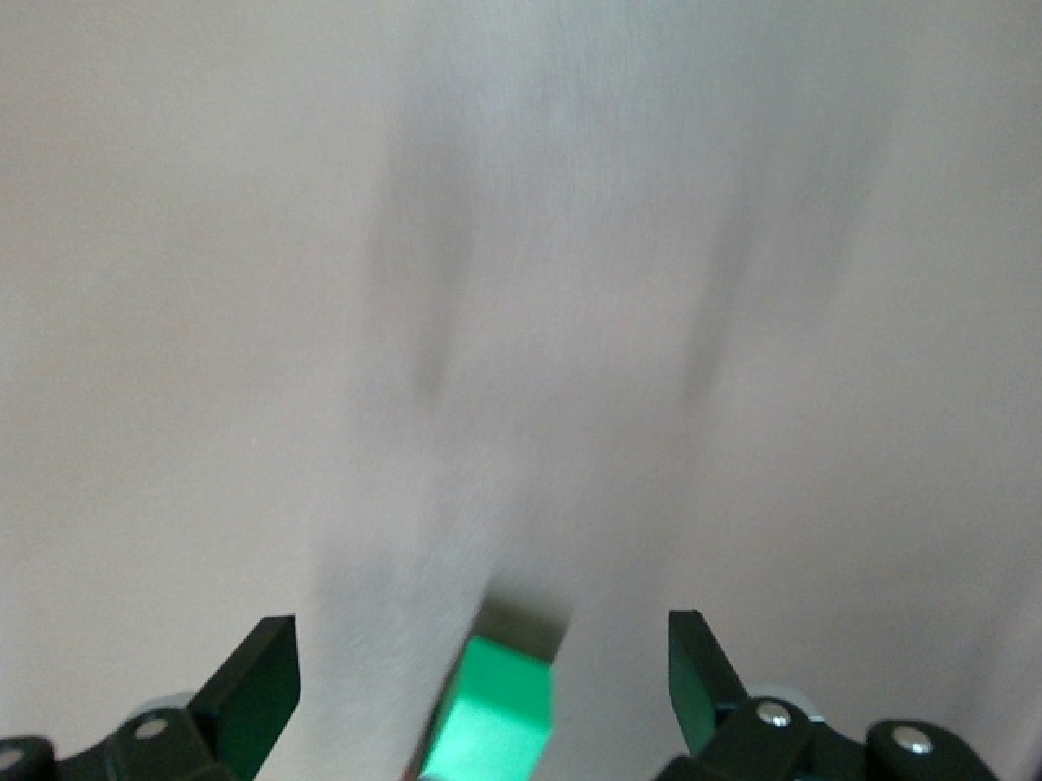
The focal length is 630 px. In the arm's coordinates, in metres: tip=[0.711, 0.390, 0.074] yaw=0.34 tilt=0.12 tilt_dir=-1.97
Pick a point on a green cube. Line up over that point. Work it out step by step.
Green cube: at (494, 724)
Spot straight below the gripper: (510, 508)
Gap right in the image ~ -0.003 m
Gap up in the image ~ -0.059 m
Image right, in the arm's axes = (cos(yaw), sin(yaw)) = (cos(0.34), sin(0.34)) = (0.943, 0.333)
Image up, in the arm's axes = (-sin(yaw), cos(yaw)) = (-0.333, 0.943)
Move = gap right * image right + gap up * image up = -0.003 * (0.943, 0.333) + (-0.059) * (-0.333, 0.943) = (0.017, -0.057) m
Target = tip + move = (0.711, 0.390) + (0.017, -0.057) = (0.728, 0.333) m
Distance to move = sqrt(0.017**2 + (-0.057)**2) = 0.059 m
Lined up before the move (within 0.02 m)? 0.059 >= 0.02, so no
